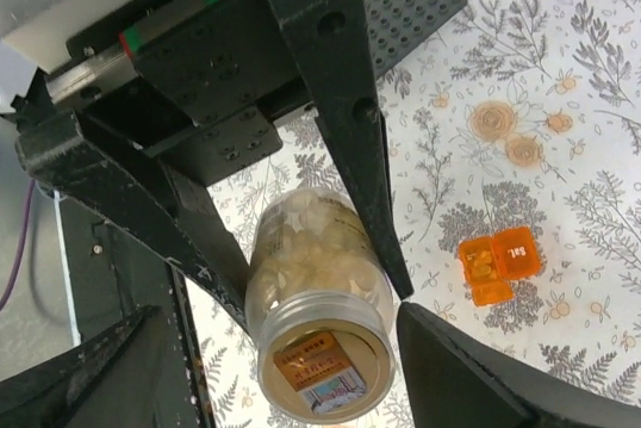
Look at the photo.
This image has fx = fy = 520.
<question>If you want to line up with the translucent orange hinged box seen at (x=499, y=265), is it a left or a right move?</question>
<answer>Right</answer>
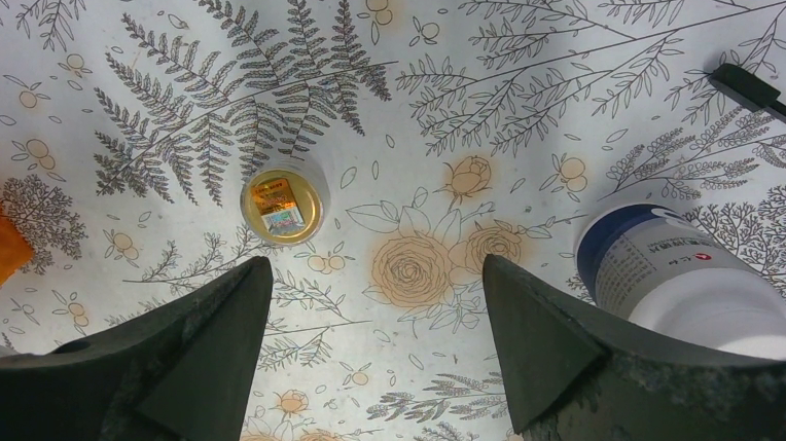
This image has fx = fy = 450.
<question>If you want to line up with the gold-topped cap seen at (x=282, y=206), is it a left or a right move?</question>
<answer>Left</answer>
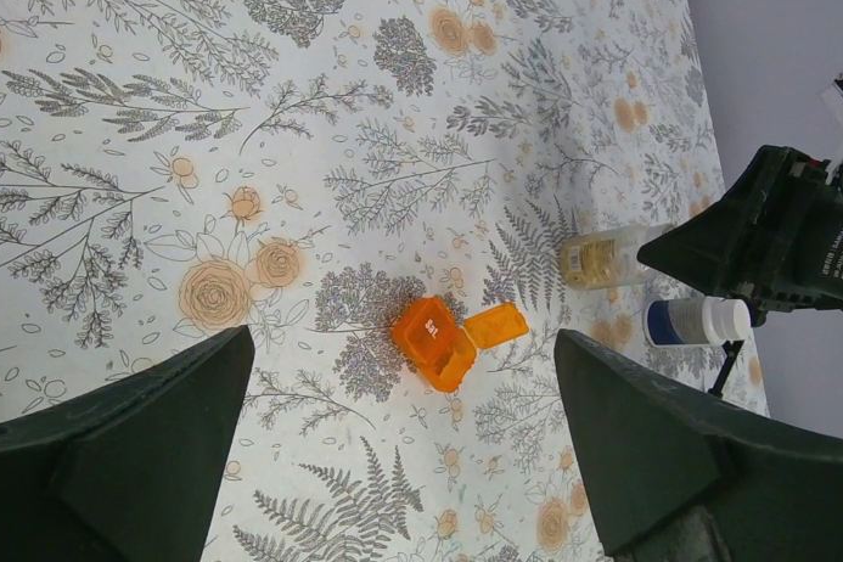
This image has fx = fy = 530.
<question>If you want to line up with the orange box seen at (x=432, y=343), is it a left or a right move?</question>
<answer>Right</answer>
